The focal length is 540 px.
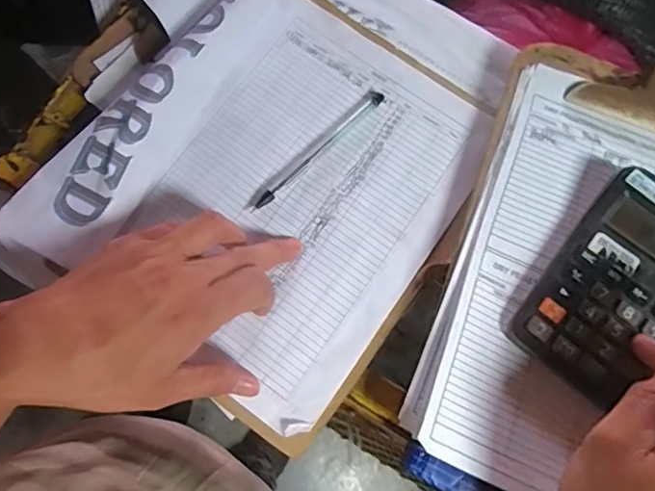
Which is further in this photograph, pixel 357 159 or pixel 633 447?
pixel 357 159

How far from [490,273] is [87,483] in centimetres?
28.6

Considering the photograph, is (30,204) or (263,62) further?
(263,62)

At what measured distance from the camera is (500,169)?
39.2 centimetres

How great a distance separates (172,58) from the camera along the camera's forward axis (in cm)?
36.3

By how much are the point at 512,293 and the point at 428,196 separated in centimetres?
8.8

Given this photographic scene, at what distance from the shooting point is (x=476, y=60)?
444 mm

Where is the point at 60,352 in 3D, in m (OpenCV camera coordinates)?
(-0.136, 0.055, 0.261)

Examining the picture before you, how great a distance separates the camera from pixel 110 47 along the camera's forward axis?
39.6 cm

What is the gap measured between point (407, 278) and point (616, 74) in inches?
8.68

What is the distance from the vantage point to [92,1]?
1.372 ft

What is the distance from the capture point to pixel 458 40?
449 millimetres

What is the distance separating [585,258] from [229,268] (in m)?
0.23

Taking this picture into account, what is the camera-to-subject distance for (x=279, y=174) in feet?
1.27

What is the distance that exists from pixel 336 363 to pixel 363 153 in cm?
15.3

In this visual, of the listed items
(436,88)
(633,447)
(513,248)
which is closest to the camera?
(633,447)

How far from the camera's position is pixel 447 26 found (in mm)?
452

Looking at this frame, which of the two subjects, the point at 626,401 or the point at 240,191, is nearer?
the point at 626,401

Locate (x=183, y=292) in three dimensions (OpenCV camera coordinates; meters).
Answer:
(-0.080, 0.026, 0.290)

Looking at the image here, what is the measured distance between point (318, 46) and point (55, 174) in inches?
8.64

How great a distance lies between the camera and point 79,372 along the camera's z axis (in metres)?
0.26

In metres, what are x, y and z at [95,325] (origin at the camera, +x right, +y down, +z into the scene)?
(-0.120, 0.042, 0.269)

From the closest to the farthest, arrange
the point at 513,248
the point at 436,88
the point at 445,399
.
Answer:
the point at 445,399, the point at 513,248, the point at 436,88
